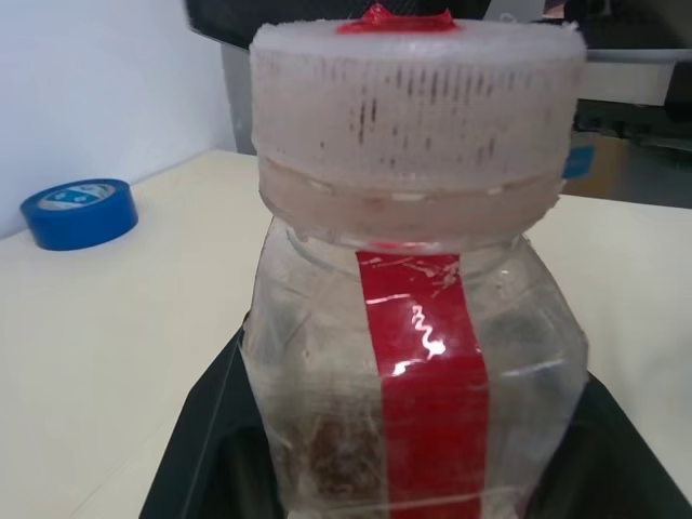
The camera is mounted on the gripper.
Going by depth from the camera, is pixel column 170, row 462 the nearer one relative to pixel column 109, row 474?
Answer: Yes.
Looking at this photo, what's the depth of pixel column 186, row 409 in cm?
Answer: 6.5 cm.
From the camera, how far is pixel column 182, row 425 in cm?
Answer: 6.3 cm.
